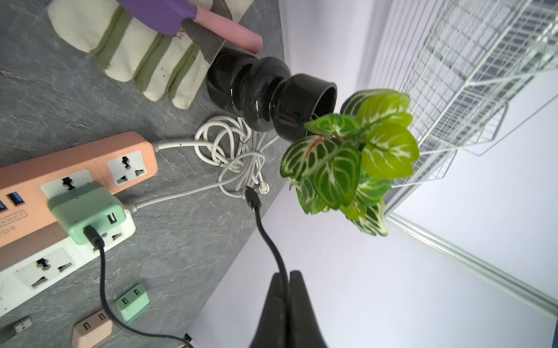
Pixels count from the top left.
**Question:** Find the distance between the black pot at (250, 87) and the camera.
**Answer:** about 26.1 cm

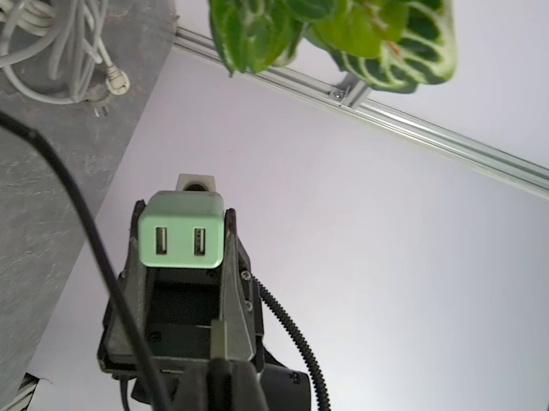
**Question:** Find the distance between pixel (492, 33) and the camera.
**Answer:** about 53.3 cm

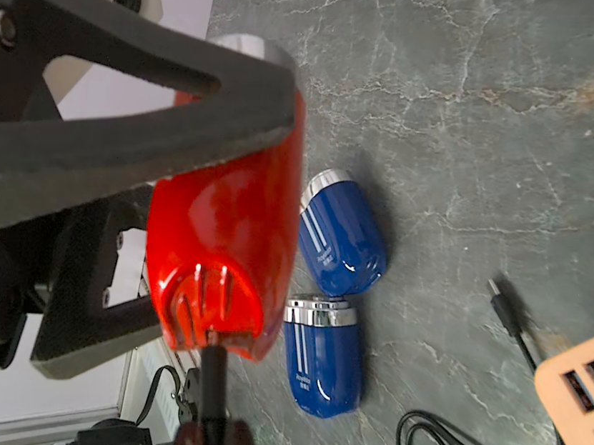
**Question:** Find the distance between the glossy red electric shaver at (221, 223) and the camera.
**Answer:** about 9.7 cm

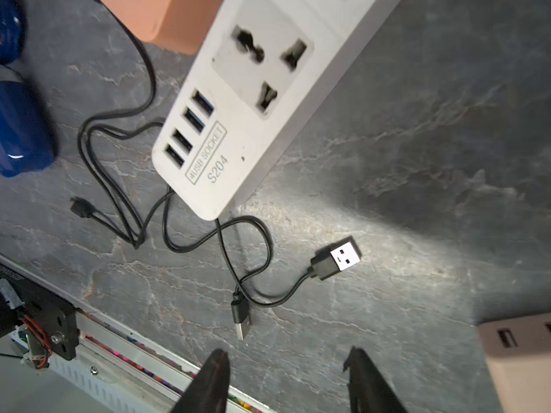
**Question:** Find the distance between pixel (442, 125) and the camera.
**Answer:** about 11.9 cm

